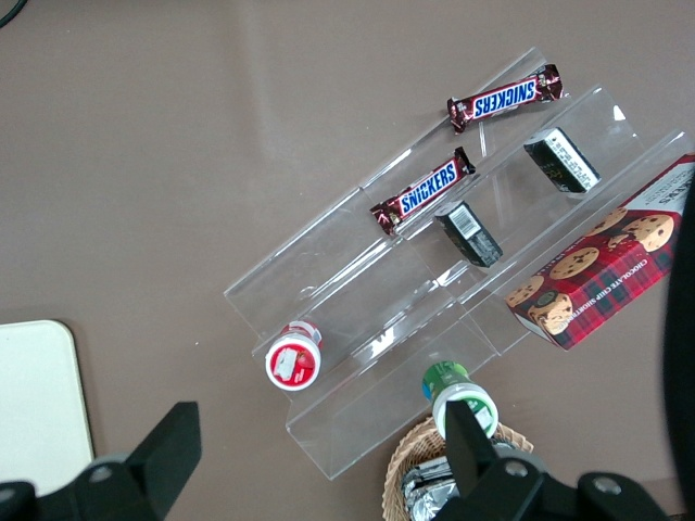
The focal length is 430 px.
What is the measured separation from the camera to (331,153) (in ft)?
1.897

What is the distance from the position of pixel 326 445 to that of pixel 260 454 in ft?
0.515

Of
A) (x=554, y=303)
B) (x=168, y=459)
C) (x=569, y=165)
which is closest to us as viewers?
(x=168, y=459)

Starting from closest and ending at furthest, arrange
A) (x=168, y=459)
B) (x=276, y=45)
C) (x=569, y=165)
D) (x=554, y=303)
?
(x=168, y=459), (x=554, y=303), (x=569, y=165), (x=276, y=45)

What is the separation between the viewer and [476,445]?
112 mm

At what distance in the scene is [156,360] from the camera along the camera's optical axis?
599mm

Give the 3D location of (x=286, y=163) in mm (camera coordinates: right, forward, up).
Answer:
(-91, 578, 126)

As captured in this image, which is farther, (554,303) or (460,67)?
(460,67)

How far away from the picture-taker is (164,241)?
22.91 inches

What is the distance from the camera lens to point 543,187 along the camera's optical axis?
58.2 centimetres

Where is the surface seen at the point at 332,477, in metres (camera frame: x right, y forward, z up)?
(-0.025, 0.509, -0.259)

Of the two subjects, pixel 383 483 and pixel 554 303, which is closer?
pixel 554 303

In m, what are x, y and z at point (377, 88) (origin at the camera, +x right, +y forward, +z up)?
(0.031, 0.571, 0.224)

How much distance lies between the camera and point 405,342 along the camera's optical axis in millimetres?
510

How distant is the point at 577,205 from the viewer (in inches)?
19.55

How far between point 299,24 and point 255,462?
60.1cm

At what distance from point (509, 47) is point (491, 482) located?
0.601 meters

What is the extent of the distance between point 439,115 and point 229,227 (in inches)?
12.55

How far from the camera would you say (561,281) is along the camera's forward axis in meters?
0.388

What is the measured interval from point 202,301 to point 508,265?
403 millimetres

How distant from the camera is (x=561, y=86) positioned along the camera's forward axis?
0.519 meters

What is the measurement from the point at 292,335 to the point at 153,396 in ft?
0.995
